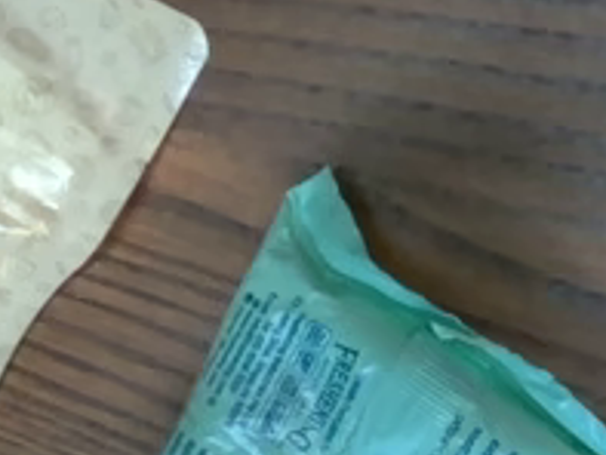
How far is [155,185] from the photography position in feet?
0.62

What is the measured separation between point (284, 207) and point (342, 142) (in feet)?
0.07

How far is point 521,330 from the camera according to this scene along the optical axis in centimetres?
17.9

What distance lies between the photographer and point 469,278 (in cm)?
18.0

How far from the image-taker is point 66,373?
19.1 cm

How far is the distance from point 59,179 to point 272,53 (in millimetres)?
46

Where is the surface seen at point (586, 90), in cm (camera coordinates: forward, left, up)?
(17.7, -4.6, 2.3)

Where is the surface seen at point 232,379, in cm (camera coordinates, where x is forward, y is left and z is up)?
(16.3, 1.2, -2.5)

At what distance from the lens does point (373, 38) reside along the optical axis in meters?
0.18

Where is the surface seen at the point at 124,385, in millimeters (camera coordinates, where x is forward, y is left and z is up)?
(189, 35, -31)

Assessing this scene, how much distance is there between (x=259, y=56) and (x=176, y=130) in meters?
0.02

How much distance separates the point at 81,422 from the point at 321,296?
6.2 cm

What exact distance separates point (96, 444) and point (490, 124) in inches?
3.70

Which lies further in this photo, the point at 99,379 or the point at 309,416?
the point at 99,379

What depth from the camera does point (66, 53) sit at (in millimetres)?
187

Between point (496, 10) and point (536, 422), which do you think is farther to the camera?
point (496, 10)

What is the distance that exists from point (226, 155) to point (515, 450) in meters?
0.07

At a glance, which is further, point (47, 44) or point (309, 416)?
point (47, 44)

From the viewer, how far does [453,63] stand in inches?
7.12

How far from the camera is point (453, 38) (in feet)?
0.59

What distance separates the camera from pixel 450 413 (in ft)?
0.49
